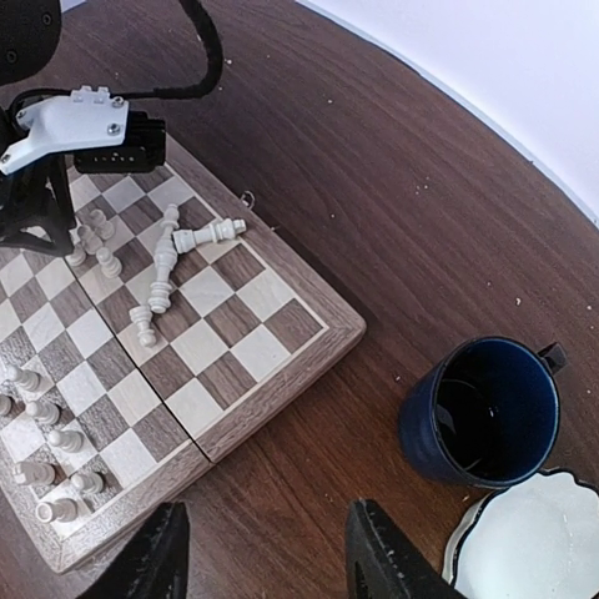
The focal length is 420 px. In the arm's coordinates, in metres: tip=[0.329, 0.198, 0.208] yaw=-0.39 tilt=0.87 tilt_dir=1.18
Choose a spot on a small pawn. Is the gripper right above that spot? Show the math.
Small pawn: pixel (109, 262)
Going straight down, the gripper lands at: (271, 501)
Error right in the image ≈ -0.120 m
Error up in the image ≈ 0.171 m
Image right, in the arm's axes = (cos(yaw), sin(yaw)) = (cos(-0.39), sin(-0.39)) = (0.925, -0.380)
Image up, in the arm's axes = (-sin(yaw), cos(yaw)) = (0.380, 0.925)
Move = error right · image right + error up · image up = -0.120 · (0.925, -0.380) + 0.171 · (0.380, 0.925) = (-0.046, 0.204) m
Target = tip + move = (0.329, 0.198) + (-0.046, 0.204) = (0.283, 0.402) m
Length of the move = √((-0.046)² + 0.204²) = 0.209 m
Lined up (within 0.02 m)? 0.209 ≥ 0.02, so no
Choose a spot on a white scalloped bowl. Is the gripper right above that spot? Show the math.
White scalloped bowl: pixel (533, 542)
Going straight down, the gripper lands at: (271, 501)
Error right in the image ≈ 0.194 m
Error up in the image ≈ -0.056 m
Image right, in the arm's axes = (cos(yaw), sin(yaw)) = (cos(-0.39), sin(-0.39)) = (0.925, -0.380)
Image up, in the arm's axes = (-sin(yaw), cos(yaw)) = (0.380, 0.925)
Move = error right · image right + error up · image up = 0.194 · (0.925, -0.380) + (-0.056) · (0.380, 0.925) = (0.158, -0.126) m
Target = tip + move = (0.329, 0.198) + (0.158, -0.126) = (0.487, 0.072) m
Length of the move = √(0.158² + (-0.126)²) = 0.202 m
Lined up (within 0.02 m)? 0.202 ≥ 0.02, so no
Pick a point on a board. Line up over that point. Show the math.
Board: pixel (252, 327)
Going straight down, the gripper lands at: (271, 501)
Error right in the image ≈ -0.010 m
Error up in the image ≈ 0.119 m
Image right, in the arm's axes = (cos(yaw), sin(yaw)) = (cos(-0.39), sin(-0.39)) = (0.925, -0.380)
Image up, in the arm's axes = (-sin(yaw), cos(yaw)) = (0.380, 0.925)
Move = error right · image right + error up · image up = -0.010 · (0.925, -0.380) + 0.119 · (0.380, 0.925) = (0.036, 0.114) m
Target = tip + move = (0.329, 0.198) + (0.036, 0.114) = (0.365, 0.312) m
Length of the move = √(0.036² + 0.114²) = 0.120 m
Lined up to begin with (within 0.02 m)? 0.120 ≥ 0.02, so no
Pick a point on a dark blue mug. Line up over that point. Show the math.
Dark blue mug: pixel (481, 418)
Going straight down, the gripper lands at: (271, 501)
Error right in the image ≈ 0.155 m
Error up in the image ≈ 0.046 m
Image right, in the arm's axes = (cos(yaw), sin(yaw)) = (cos(-0.39), sin(-0.39)) = (0.925, -0.380)
Image up, in the arm's axes = (-sin(yaw), cos(yaw)) = (0.380, 0.925)
Move = error right · image right + error up · image up = 0.155 · (0.925, -0.380) + 0.046 · (0.380, 0.925) = (0.161, -0.016) m
Target = tip + move = (0.329, 0.198) + (0.161, -0.016) = (0.490, 0.182) m
Length of the move = √(0.161² + (-0.016)²) = 0.162 m
Lined up to begin with (within 0.02 m)? 0.162 ≥ 0.02, so no
